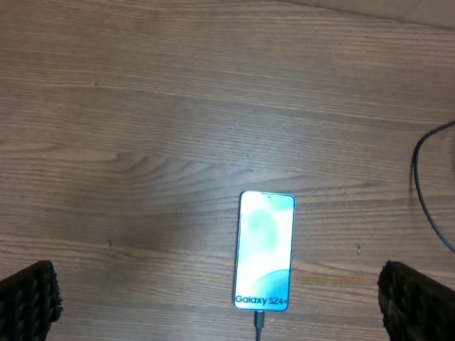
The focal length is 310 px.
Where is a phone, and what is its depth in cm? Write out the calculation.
Location: (262, 278)
Opposite edges: (260, 310), (268, 192)
Size in the image = √((268 − 260)² + (310 − 192)²) = 118 px
True size ≈ 15.9 cm
Distance = focal length × true size / size in the image = 310 × 15.9 / 118 = 41.8 cm
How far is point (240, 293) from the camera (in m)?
0.411
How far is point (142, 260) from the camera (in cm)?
40.8
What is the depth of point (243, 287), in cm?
41.2
